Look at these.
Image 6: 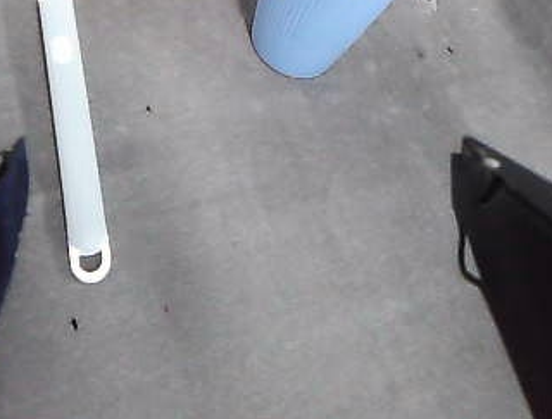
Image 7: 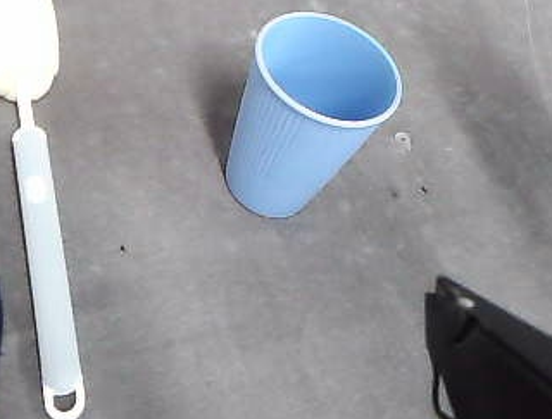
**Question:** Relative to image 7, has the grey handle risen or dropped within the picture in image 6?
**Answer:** Risen

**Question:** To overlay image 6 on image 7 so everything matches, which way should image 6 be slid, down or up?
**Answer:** Down

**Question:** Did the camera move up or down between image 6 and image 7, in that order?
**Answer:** Up

